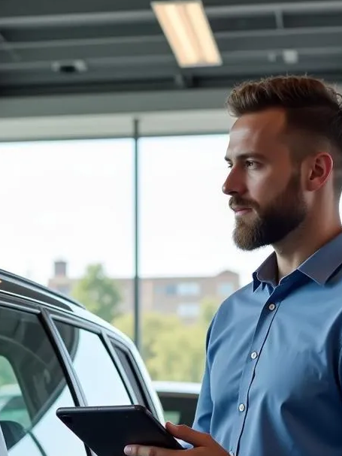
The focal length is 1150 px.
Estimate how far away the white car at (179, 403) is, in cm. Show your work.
Edges: (152, 384), (201, 384)
Real size: about 27.2 cm
Apparent size = 201 - 152 = 49 px
Distance from the camera = focal length * real size / apparent size = 1150 * 27.2 / 49 = 638.4 cm
